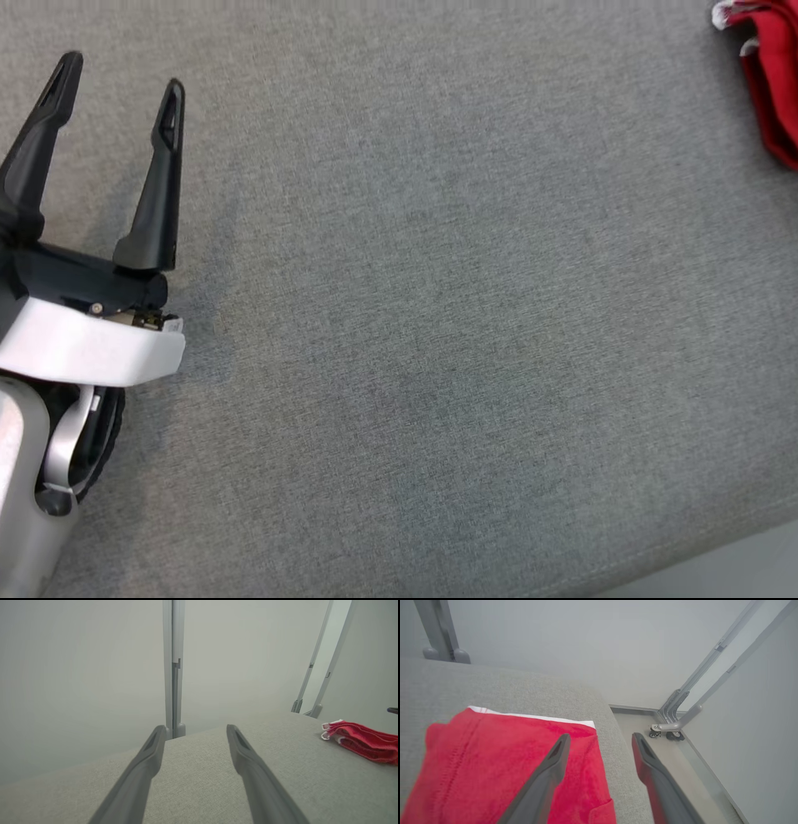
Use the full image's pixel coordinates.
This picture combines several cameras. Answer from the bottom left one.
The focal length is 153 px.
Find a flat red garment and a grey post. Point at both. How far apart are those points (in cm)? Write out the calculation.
Flat red garment: at (363, 741), depth ≈ 28.8 cm
Grey post: at (174, 668), depth ≈ 55.0 cm
Offset in the image plane ≈ 47.3 cm
Depth offset = 55.0 - 28.8 = 26.2 cm
Total distance = sqrt(offset in the image plane^2 + depth offset^2) = sqrt(47.3^2 + 26.2^2) = 54.1 cm
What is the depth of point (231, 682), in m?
0.716
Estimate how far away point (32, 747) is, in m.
0.391
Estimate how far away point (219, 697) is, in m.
0.713
